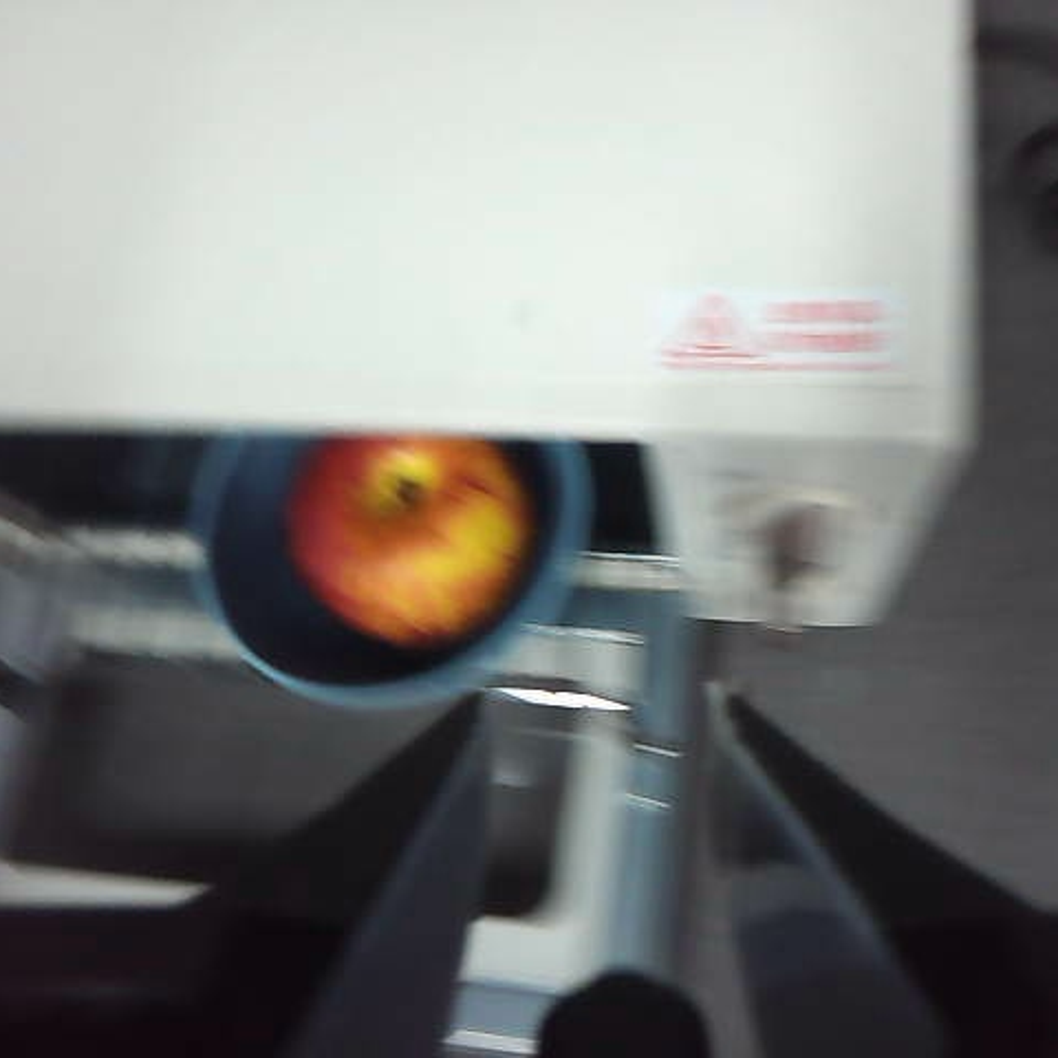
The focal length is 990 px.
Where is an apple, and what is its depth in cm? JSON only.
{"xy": [411, 536], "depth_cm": 28.8}
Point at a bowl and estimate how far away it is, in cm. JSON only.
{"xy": [234, 578], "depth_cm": 30.3}
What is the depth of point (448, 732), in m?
0.113
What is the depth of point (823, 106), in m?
0.242
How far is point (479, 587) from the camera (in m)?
0.295
